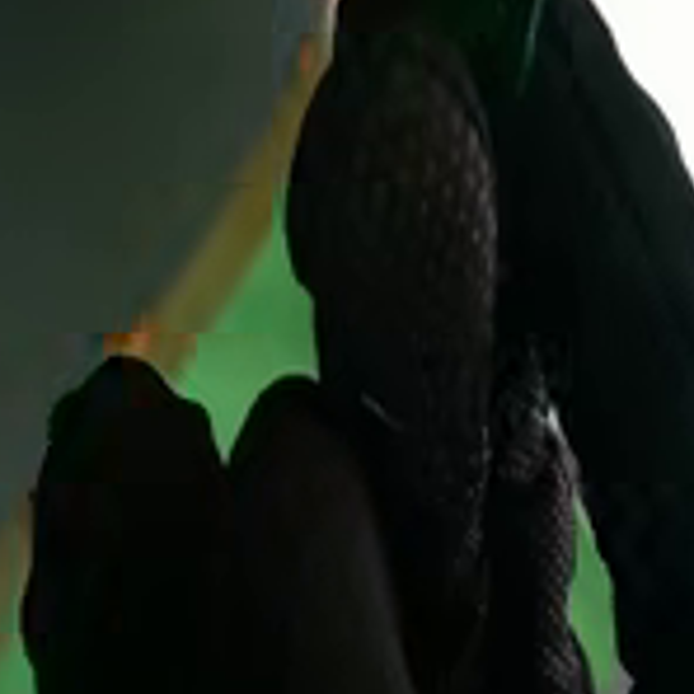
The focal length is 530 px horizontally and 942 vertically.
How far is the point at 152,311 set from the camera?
0.31 metres

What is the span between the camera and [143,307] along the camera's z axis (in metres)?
0.30

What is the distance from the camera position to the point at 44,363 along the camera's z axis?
251 millimetres

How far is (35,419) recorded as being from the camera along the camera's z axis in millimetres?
266

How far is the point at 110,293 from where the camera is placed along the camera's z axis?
0.888 feet

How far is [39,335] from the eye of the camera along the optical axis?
0.24 meters

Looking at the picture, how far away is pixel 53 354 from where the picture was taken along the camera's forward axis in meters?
0.26
